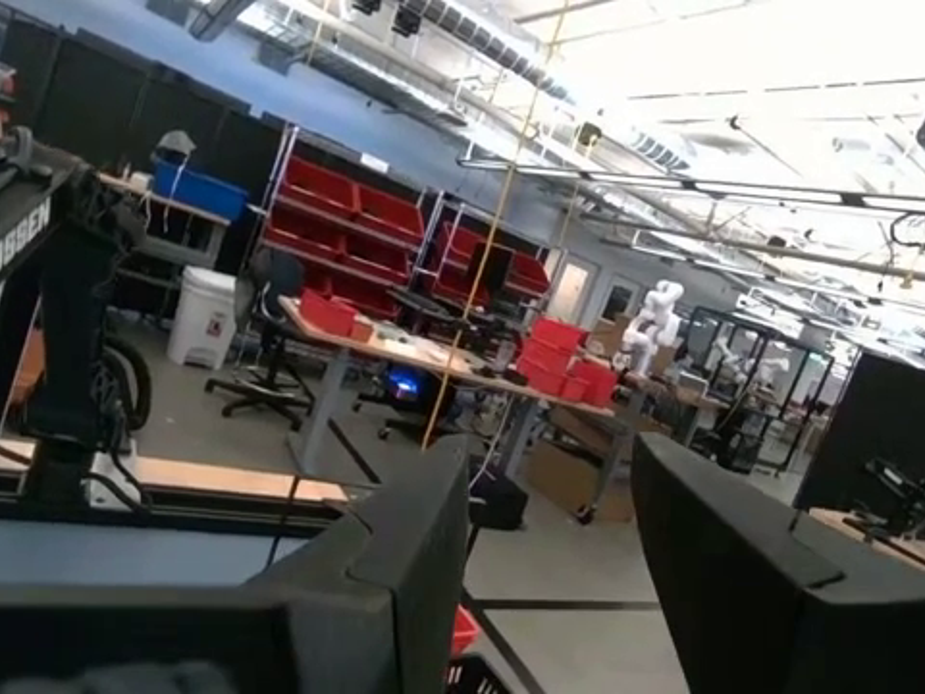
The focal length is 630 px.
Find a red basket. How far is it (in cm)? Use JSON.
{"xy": [334, 317], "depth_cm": 256.3}
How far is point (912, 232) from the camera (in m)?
4.150
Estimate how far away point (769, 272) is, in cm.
490.0
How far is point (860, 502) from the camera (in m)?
2.743
